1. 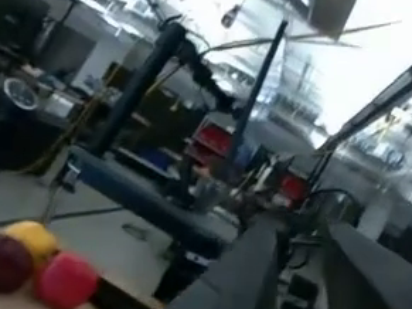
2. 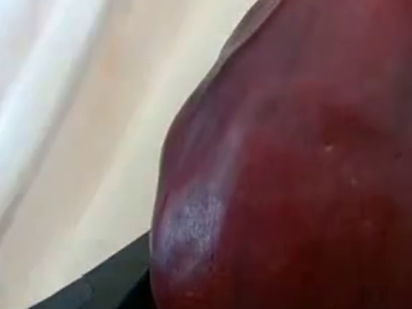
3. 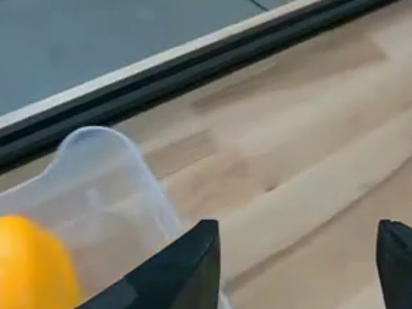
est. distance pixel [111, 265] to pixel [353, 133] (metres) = 0.20
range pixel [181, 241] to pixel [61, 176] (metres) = 0.23
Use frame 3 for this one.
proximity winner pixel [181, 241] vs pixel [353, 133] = pixel [181, 241]
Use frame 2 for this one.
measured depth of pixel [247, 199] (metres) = 0.06
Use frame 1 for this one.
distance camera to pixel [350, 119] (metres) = 4.67
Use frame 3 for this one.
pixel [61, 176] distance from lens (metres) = 0.31
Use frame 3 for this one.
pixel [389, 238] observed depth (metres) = 0.09
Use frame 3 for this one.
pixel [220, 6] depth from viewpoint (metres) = 1.55
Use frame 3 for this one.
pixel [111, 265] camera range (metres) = 0.29
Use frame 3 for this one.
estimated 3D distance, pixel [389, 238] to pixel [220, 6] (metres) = 1.55
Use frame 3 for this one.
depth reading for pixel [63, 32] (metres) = 1.46
